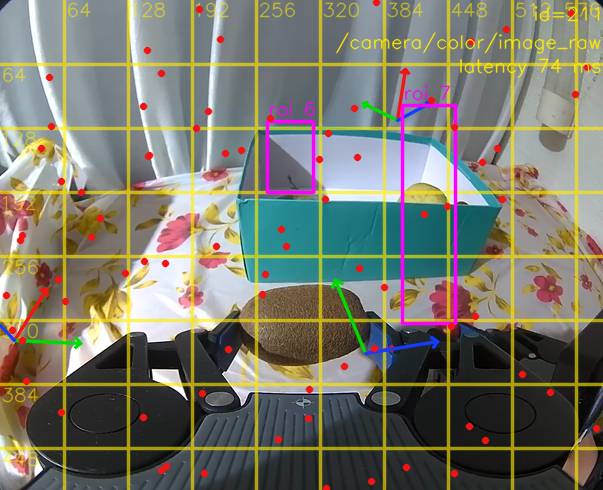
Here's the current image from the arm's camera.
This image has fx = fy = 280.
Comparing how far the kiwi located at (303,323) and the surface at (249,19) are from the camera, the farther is the surface at (249,19).
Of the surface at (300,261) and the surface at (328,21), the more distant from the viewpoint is the surface at (328,21).
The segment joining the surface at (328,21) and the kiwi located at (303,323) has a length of forty-seven centimetres.
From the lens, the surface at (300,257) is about twenty-nine centimetres away.
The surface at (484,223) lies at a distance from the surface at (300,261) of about twenty-one centimetres.
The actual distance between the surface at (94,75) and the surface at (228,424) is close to fifty-three centimetres.
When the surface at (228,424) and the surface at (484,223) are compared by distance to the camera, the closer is the surface at (228,424).
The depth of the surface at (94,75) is thirty-one centimetres.
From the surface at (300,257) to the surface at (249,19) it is thirty-five centimetres.
